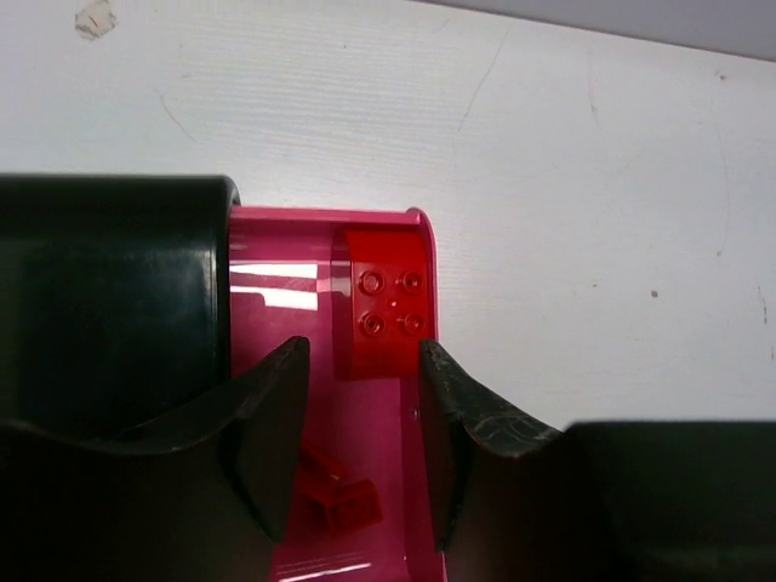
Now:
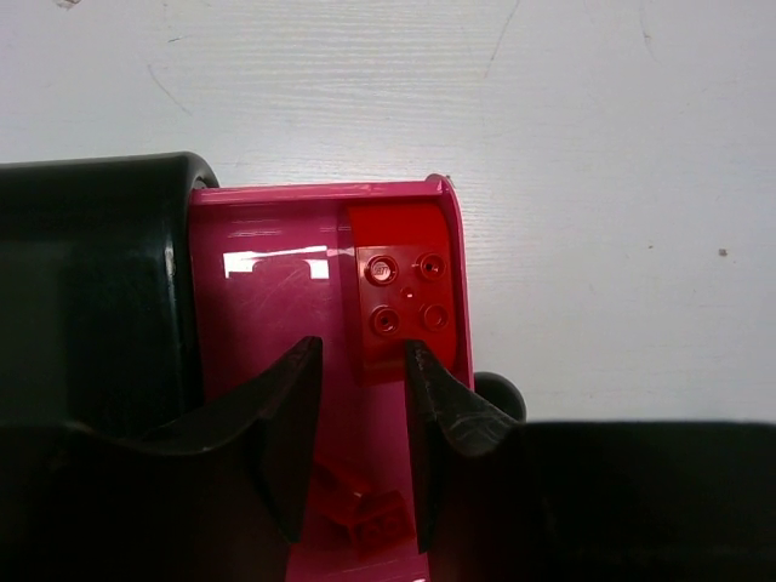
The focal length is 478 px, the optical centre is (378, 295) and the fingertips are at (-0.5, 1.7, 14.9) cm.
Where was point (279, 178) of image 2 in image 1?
[278, 203]
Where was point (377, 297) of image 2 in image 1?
[367, 304]
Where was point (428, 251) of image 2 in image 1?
[409, 269]
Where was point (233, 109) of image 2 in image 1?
[236, 141]
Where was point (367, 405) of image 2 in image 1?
[352, 398]
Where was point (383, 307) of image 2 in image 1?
[371, 313]
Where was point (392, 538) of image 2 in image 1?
[362, 520]
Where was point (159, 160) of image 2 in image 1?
[200, 180]
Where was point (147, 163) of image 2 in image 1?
[189, 181]
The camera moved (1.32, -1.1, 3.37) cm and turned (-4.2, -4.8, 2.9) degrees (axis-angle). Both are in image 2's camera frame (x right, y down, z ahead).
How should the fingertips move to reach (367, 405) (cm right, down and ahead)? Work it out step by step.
In image 1: (352, 398)
Lens distortion: small
With the camera's turn undone = (352, 398) rotated by (4.2, 4.8, -2.9) degrees = (396, 362)
Parallax in y = 362 − 405 = -43 px
Pixels from centre = 362 − 295 = 67 px
Depth = (focal length × move down − pixels from centre × move ahead) ÷ parallax = (478 × (-1.1) − 67 × 3.37) ÷ (-43) = (-525.8 − 225.79) ÷ (-43) = -751.59 ÷ (-43) = 17.5 cm
Right of the camera = (x − centre x) × depth ÷ focal length = (367 − 378) × 17.5 ÷ 478 = -0.4 cm
Down from the camera = (y − centre y) × depth ÷ focal length = (405 − 295) × 17.5 ÷ 478 = 4.0 cm
From the fingertips = (right, down, depth) − fingertips = (-0.4, 4.0, 17.5) − (-0.5, 1.7, 14.9) = (0.1, 2.3, 2.6) cm
Would closing now pinch that exact spot? no
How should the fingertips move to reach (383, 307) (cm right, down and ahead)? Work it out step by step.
In image 1: (371, 313)
Lens distortion: small
With the camera's turn undone = (371, 313) rotated by (4.2, 4.8, -2.9) degrees = (411, 277)
Parallax in y = 277 − 307 = -30 px
Pixels from centre = 277 − 295 = -18 px
Depth = (focal length × move down − pixels from centre × move ahead) ÷ parallax = (478 × (-1.1) − (-18) × 3.37) ÷ (-30) = (-525.8 − (-60.66)) ÷ (-30) = -465.14 ÷ (-30) = 15.5 cm
Right of the camera = (x − centre x) × depth ÷ focal length = (383 − 378) × 15.5 ÷ 478 = 0.2 cm
Down from the camera = (y − centre y) × depth ÷ focal length = (307 − 295) × 15.5 ÷ 478 = 0.4 cm
From the fingertips = (right, down, depth) − fingertips = (0.2, 0.4, 15.5) − (-0.5, 1.7, 14.9) = (0.7, -1.3, 0.6) cm
Would closing now pinch that exact spot? maybe
